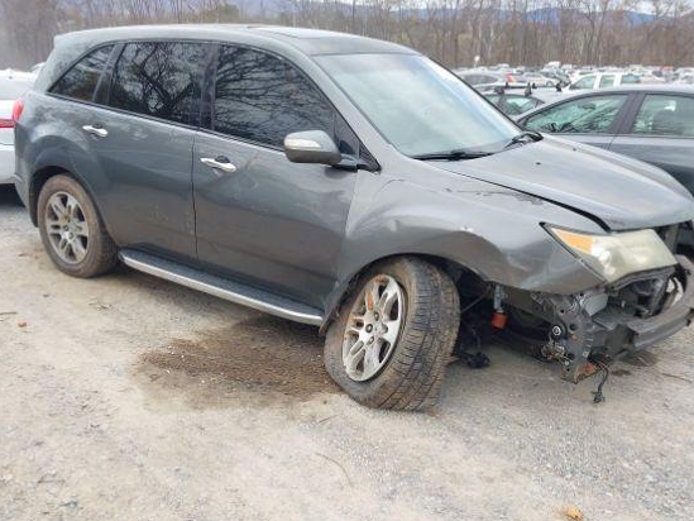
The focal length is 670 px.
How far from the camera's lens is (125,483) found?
2.83 m

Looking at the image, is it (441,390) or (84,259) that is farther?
(84,259)

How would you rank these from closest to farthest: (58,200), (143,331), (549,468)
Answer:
(549,468)
(143,331)
(58,200)

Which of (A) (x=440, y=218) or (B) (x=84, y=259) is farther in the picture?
(B) (x=84, y=259)

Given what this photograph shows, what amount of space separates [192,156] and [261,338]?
120cm

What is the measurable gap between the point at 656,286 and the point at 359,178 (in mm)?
1634

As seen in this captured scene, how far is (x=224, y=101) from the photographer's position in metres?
4.06

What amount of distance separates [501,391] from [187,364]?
5.83 feet

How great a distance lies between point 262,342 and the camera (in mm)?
4205

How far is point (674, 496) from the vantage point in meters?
2.83

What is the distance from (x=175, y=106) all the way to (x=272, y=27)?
0.83 m

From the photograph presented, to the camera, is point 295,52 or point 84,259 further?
point 84,259

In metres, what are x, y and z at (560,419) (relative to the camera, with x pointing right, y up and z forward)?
(1.09, -0.81, 3.41)

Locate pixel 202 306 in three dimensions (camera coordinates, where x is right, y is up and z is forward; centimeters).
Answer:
(-102, -33, 478)

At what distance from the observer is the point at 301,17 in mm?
36720

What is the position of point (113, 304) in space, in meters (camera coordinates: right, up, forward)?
(-1.65, -0.31, 4.78)

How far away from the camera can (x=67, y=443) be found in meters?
3.10

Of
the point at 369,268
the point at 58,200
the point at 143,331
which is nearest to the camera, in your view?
the point at 369,268

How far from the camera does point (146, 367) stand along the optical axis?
384 cm

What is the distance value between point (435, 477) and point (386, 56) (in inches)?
104

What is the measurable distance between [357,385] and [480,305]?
2.95ft

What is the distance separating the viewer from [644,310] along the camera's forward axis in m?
3.44

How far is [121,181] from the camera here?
451cm
